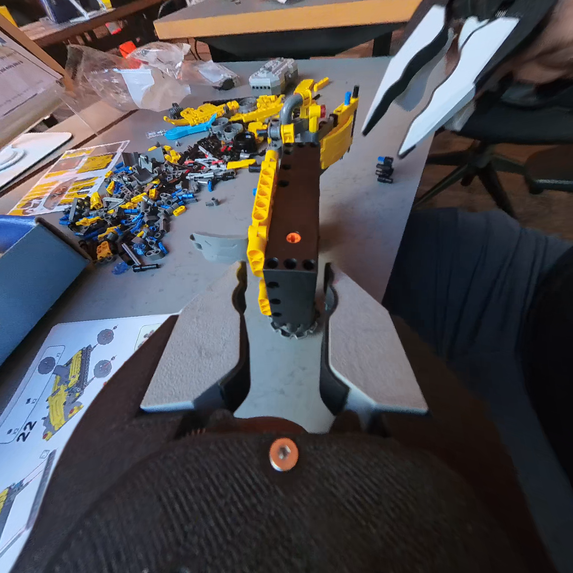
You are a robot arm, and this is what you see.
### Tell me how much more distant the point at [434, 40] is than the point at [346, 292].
9.7 centimeters.

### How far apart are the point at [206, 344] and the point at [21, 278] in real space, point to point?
22.9 centimeters.

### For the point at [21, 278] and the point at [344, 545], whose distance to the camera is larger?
The point at [21, 278].

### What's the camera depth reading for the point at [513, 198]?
110.8 centimeters.

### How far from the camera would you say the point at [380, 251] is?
21.9 centimeters.

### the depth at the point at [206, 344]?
8.0 centimeters.

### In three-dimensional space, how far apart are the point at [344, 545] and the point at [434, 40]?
31.9 centimeters.

